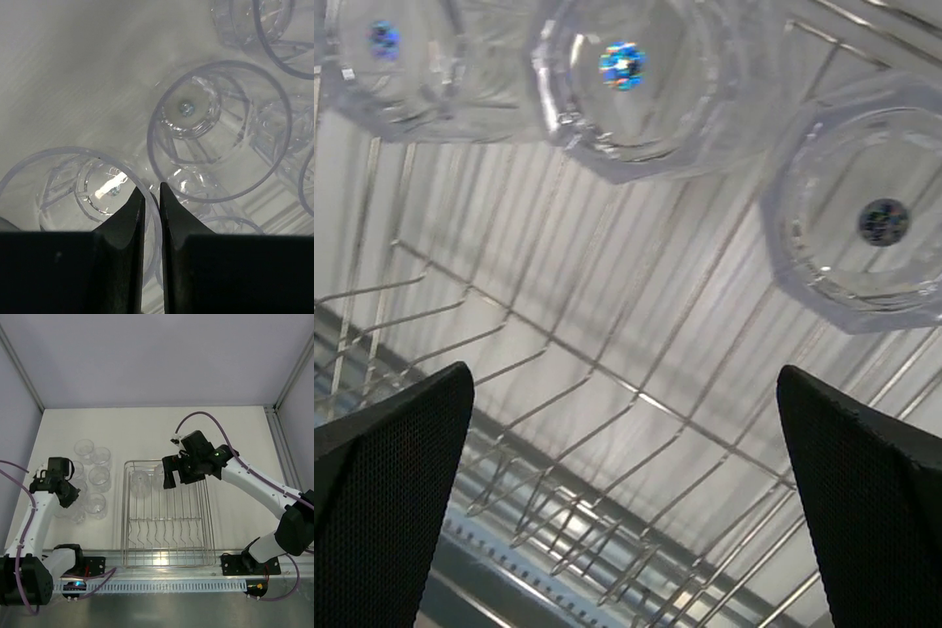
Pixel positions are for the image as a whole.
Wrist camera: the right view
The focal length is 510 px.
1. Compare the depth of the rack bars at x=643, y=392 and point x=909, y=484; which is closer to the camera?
Point x=909, y=484 is closer to the camera.
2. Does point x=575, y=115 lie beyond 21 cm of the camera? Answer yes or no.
No
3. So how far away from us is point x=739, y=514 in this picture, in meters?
Estimated at 0.325 m.
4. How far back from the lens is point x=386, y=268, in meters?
0.350 m, roughly.
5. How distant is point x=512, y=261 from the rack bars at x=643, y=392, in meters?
Approximately 0.113 m.
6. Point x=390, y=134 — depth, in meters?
It's roughly 0.176 m from the lens.
